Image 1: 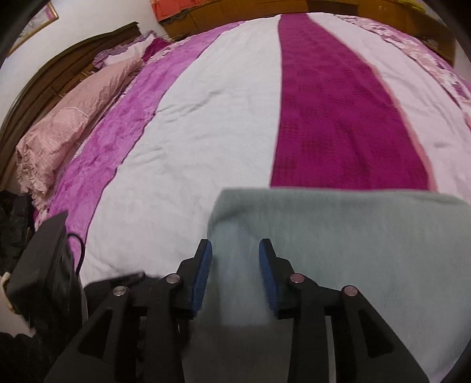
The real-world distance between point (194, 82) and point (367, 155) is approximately 39.7 cm.
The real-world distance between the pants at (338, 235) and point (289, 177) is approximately 7.6 cm.
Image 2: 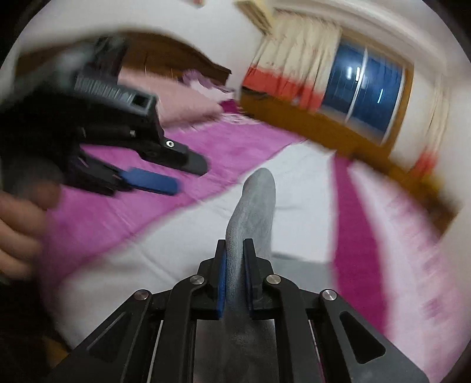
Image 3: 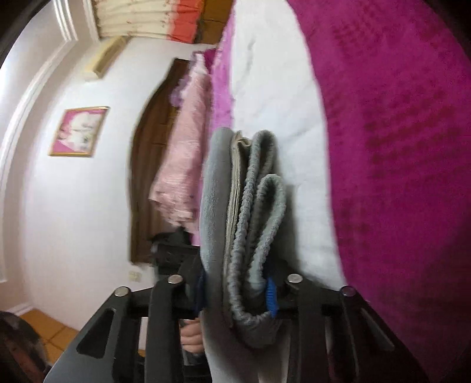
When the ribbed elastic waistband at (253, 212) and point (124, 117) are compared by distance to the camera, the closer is the ribbed elastic waistband at (253, 212).
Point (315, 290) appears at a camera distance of 6.5 cm.
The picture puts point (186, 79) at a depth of 137.4 cm.
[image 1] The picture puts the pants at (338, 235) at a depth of 11.2 cm.
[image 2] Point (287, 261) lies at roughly 29.8 cm from the camera.
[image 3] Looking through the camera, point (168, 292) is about 6.4 cm away.
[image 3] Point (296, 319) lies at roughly 5.4 cm from the camera.
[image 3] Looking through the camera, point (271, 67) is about 12.9 cm away.
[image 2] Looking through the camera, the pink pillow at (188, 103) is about 80.8 cm away.
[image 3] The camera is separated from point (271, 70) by 13.0 cm.
